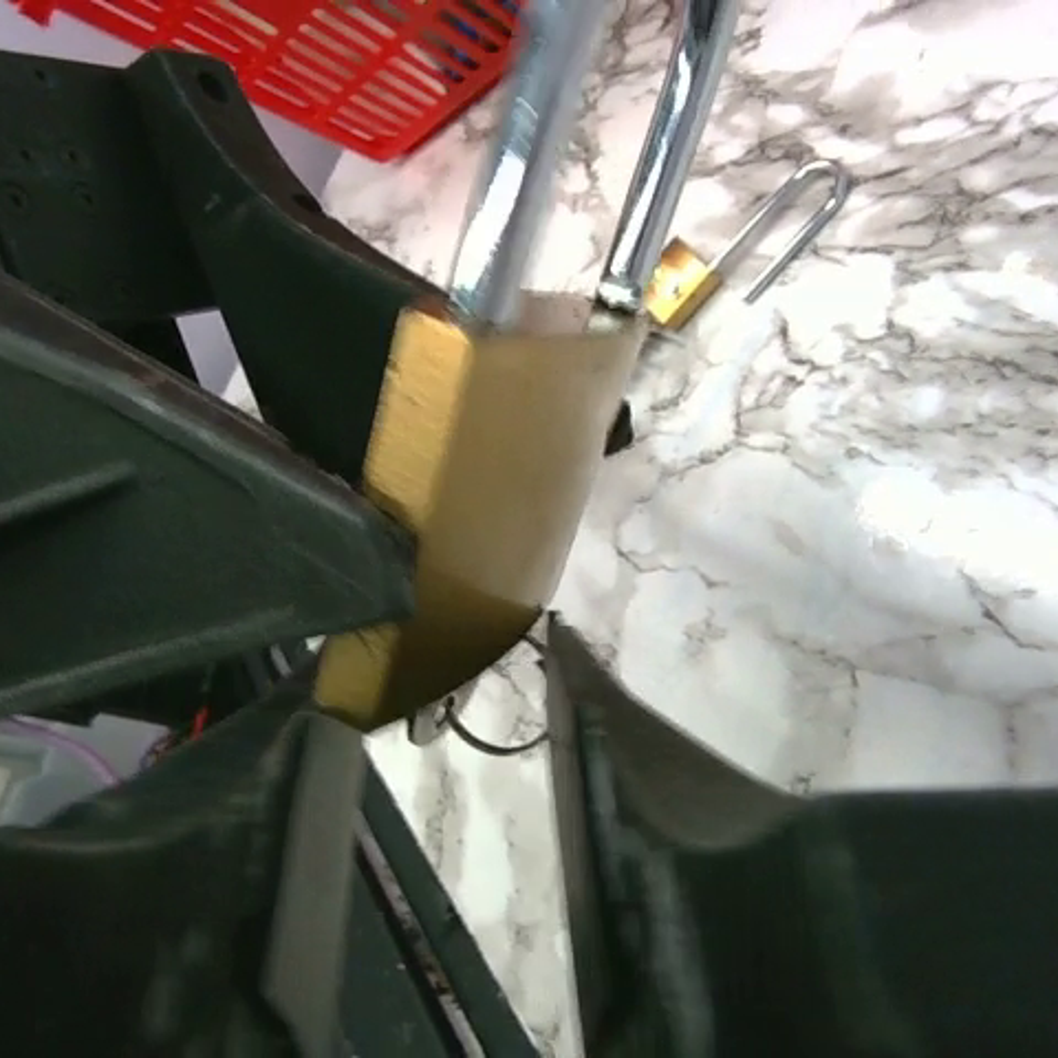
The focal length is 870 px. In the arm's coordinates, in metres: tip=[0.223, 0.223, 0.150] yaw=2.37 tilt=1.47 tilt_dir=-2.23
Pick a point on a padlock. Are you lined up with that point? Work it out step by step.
Padlock: pixel (508, 380)
Spot straight below the gripper: (455, 648)
Gap right in the image: about 0.054 m
Gap up in the image: about 0.001 m
Image right, in the arm's axes = (cos(yaw), sin(yaw)) = (cos(2.37), sin(2.37)) = (-0.717, 0.697)
Image up, in the arm's axes = (-sin(yaw), cos(yaw)) = (-0.697, -0.717)
Move = gap right * image right + gap up * image up = 0.054 * (-0.717, 0.697) + 0.001 * (-0.697, -0.717) = (-0.039, 0.037) m
Target = tip + move = (0.223, 0.223) + (-0.039, 0.037) = (0.184, 0.260) m
Length of the move = sqrt((-0.039)^2 + 0.037^2) = 0.054 m
Lined up (within 0.02 m)? 0.054 >= 0.02, so no
